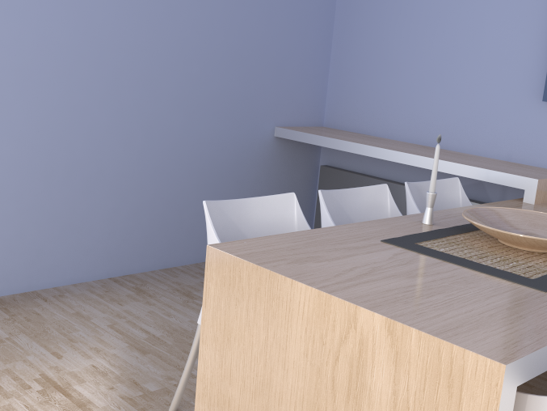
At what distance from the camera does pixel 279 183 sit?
15.6 ft

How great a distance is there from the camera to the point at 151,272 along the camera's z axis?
4174 mm

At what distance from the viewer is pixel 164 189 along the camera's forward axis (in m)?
4.14

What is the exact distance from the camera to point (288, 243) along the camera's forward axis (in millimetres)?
2269

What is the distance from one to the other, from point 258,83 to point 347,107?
68cm

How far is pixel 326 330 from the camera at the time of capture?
1.84m

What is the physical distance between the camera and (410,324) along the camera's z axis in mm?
1663

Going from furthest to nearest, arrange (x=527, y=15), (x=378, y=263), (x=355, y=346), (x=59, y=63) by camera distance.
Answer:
(x=527, y=15), (x=59, y=63), (x=378, y=263), (x=355, y=346)

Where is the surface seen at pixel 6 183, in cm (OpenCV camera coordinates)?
(-128, -11, 349)

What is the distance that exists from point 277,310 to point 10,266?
6.86ft

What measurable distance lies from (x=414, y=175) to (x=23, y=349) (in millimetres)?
2495

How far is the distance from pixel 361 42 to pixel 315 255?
2.79 meters

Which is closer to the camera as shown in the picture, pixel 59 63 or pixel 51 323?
pixel 51 323

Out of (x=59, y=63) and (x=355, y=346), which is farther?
(x=59, y=63)

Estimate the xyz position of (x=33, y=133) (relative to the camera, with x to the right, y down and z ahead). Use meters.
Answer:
(-1.17, -0.35, 3.53)

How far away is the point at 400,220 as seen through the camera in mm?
2761

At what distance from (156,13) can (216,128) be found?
78 cm

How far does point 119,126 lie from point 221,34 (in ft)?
2.76

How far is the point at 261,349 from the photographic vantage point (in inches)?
80.0

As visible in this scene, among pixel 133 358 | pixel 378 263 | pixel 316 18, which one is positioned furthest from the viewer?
pixel 316 18

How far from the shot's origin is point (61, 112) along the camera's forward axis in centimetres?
360

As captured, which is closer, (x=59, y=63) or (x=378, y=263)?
(x=378, y=263)

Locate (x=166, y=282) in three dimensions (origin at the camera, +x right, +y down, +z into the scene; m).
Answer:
(-0.59, 0.43, 4.01)
